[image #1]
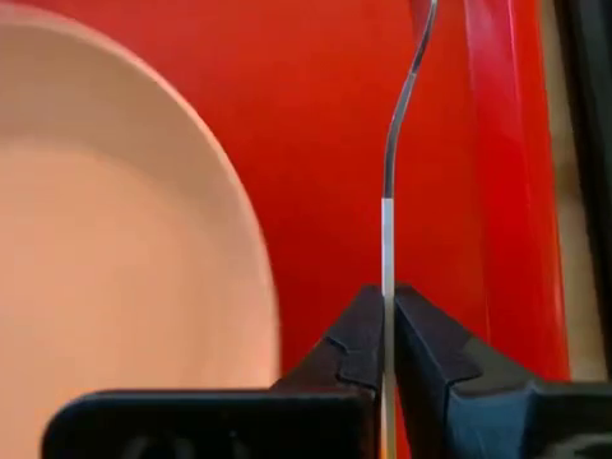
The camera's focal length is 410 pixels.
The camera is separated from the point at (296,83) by one hundred eighty-one millimetres.
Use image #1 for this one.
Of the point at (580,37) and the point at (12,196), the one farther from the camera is the point at (12,196).
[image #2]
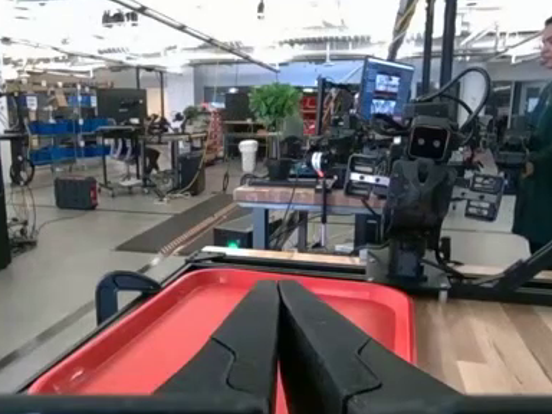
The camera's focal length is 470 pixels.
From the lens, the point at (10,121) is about four thousand eight hundred eleven millimetres away.
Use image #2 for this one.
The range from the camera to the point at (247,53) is five thousand seven hundred ninety-four millimetres.
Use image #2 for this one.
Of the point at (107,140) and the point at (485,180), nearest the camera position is the point at (485,180).
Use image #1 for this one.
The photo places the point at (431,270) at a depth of one hundred sixty-two millimetres.
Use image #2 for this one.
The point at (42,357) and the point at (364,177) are two thousand one hundred thirty-four millimetres apart.
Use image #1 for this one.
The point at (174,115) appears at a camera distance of one hundred sixty-five millimetres.
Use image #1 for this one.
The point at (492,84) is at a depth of one hundred fifty-two millimetres.
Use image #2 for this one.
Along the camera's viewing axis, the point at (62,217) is five thousand two millimetres out.
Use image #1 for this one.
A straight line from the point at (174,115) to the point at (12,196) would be ninety-eight millimetres long.
